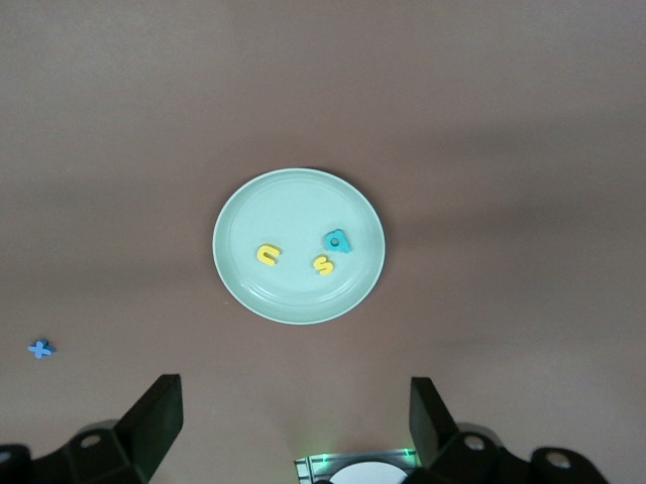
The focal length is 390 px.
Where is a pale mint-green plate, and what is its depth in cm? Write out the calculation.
Location: (286, 209)
Opposite edges: (213, 246), (385, 246)
Size in pixels = 385 - 213 = 172 px
Actual size ≈ 19.7 cm
Depth = focal length × actual size / size in pixels = 390 × 19.7 / 172 = 44.7 cm
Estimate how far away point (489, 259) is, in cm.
48.4
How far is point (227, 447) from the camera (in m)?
0.621
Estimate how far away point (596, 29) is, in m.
0.382
